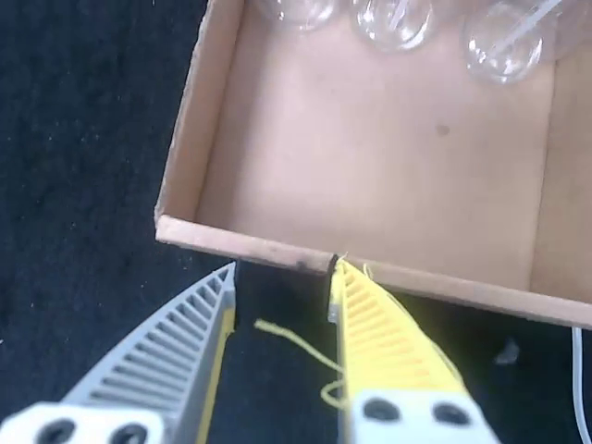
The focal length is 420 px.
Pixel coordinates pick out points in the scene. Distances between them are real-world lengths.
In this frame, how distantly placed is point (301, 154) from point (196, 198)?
0.165 feet

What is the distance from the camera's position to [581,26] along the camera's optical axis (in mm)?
188

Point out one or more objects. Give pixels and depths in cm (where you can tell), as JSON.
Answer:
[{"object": "yellow thread", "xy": [292, 336]}, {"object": "box", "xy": [370, 177], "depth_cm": 18.8}]

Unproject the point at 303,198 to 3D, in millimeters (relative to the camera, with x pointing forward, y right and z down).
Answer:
(185, 8, -8)

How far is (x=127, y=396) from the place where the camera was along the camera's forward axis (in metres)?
0.080

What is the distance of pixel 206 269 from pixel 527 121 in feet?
0.530

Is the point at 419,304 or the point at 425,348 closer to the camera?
the point at 425,348

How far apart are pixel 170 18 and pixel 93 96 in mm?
51

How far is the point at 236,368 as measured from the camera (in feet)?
0.569

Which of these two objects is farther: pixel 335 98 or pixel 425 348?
pixel 335 98

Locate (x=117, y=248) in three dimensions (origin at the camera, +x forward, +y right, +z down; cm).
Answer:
(18.0, -7.1, 1.4)

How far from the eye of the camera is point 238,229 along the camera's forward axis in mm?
182

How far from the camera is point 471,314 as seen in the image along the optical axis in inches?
7.11

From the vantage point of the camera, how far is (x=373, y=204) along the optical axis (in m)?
0.186

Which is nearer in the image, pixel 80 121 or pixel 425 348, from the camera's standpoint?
pixel 425 348

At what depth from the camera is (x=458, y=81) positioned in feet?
0.650

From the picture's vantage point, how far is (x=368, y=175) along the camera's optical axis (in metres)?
0.188
